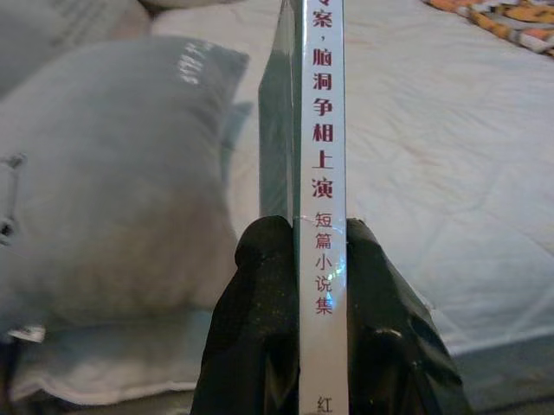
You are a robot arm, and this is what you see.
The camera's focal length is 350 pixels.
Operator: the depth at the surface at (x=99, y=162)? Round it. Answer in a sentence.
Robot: I'd say 10 in.
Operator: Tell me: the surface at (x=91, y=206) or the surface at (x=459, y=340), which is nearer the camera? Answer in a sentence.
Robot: The surface at (x=91, y=206) is in front.
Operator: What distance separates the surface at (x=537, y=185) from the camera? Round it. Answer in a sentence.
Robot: It's 16 in away.
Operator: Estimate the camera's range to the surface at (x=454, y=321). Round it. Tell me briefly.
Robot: Approximately 14 in.
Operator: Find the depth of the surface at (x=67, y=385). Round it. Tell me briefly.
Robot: 12 in from the camera.
